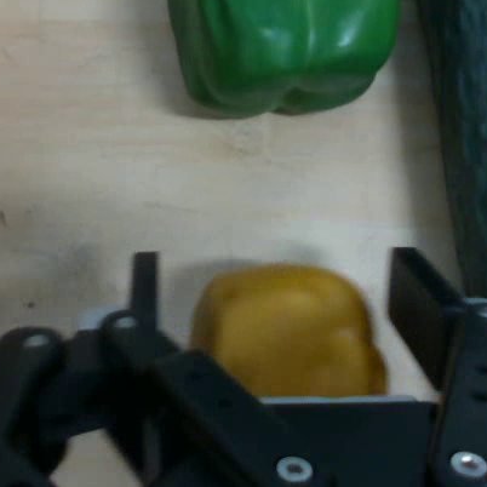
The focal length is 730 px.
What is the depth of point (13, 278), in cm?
23.7
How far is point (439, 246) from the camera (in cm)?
24.2
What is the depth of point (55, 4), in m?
0.262
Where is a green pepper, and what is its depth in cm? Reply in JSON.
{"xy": [288, 9], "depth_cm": 20.4}
